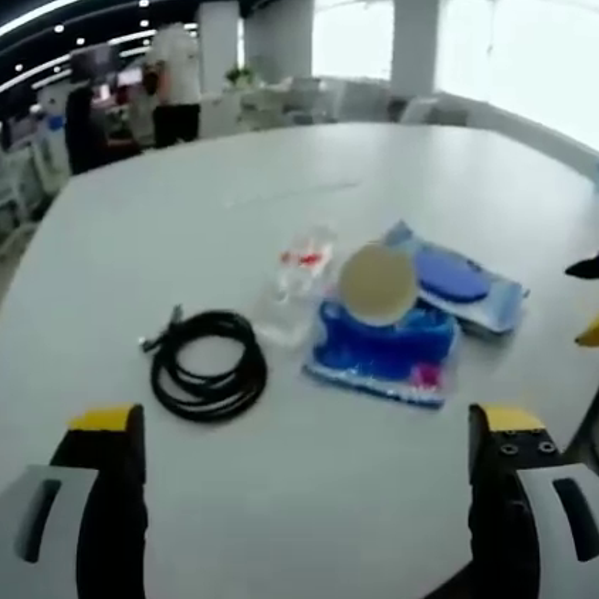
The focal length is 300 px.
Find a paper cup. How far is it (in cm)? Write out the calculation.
Position in the image: (378, 283)
Opposite edges: (376, 242), (376, 324)
Span in pixels = 324 − 242 = 82 px
True span ≈ 7.5 cm
Distance from the camera = focal length × true span ÷ span in pixels = 300 × 7.5 ÷ 82 = 27.4 cm
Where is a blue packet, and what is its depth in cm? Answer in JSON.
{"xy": [385, 352], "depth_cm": 25.8}
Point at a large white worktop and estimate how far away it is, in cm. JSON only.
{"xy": [264, 487], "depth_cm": 18.1}
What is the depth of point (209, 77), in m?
4.306
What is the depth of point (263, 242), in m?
0.426
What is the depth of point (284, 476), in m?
0.189
